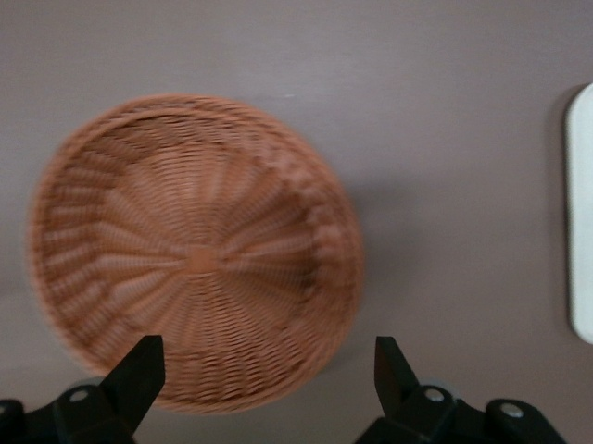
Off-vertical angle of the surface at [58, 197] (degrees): 36 degrees
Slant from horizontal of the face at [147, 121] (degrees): 59 degrees
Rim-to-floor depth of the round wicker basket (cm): 4.6cm
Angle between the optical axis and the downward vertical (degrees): 12 degrees
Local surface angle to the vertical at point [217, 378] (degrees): 41 degrees
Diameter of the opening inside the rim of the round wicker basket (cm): 27.4cm
